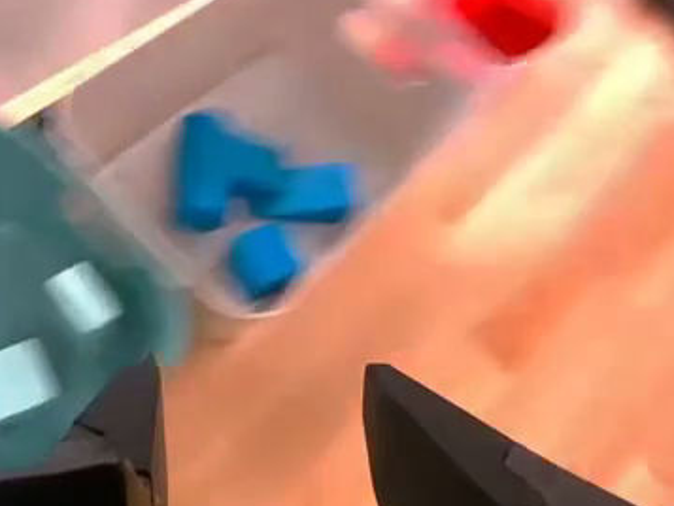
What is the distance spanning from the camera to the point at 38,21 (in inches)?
52.01

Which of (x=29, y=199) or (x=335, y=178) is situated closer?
(x=29, y=199)

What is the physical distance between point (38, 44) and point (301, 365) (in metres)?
1.264

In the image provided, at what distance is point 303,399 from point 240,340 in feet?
0.155

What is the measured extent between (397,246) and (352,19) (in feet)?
0.452

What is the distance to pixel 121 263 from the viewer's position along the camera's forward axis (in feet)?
0.890

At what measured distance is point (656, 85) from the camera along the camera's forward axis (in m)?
0.547

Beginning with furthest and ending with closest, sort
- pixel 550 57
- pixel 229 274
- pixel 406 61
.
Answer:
pixel 550 57
pixel 406 61
pixel 229 274

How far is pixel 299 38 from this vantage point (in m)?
0.392

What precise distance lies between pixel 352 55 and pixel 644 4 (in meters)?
0.343

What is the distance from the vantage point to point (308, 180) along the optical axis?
14.40 inches

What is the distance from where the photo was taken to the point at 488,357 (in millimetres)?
389

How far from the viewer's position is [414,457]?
82 millimetres

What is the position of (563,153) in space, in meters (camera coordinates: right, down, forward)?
(0.164, -0.072, 0.479)

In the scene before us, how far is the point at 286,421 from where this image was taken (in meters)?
0.328

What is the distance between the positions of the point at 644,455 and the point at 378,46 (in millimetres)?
304

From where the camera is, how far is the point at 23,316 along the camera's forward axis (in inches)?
11.54

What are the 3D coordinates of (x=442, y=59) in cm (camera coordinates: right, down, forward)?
(5.6, -10.5, 35.1)

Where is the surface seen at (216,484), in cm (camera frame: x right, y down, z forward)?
(-6.2, 11.9, 30.2)

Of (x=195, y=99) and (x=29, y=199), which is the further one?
(x=195, y=99)

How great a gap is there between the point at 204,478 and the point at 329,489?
6.8 centimetres

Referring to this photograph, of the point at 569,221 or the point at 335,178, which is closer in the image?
the point at 335,178

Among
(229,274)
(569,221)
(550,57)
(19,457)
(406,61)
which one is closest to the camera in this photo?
(19,457)
